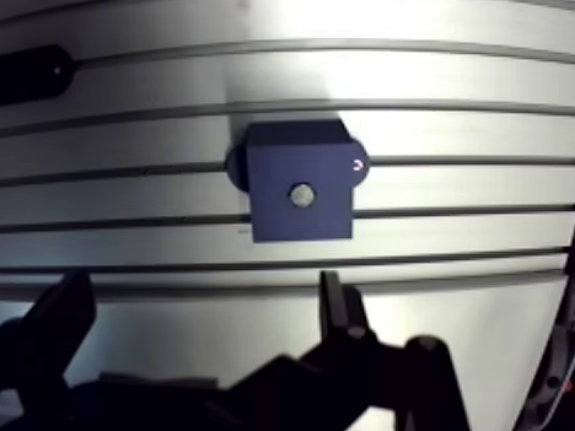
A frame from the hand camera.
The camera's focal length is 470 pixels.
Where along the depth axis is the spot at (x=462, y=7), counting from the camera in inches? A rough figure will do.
13
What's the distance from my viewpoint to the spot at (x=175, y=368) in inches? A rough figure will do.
19
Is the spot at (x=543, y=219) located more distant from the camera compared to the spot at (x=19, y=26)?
yes
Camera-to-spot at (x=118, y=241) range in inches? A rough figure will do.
17
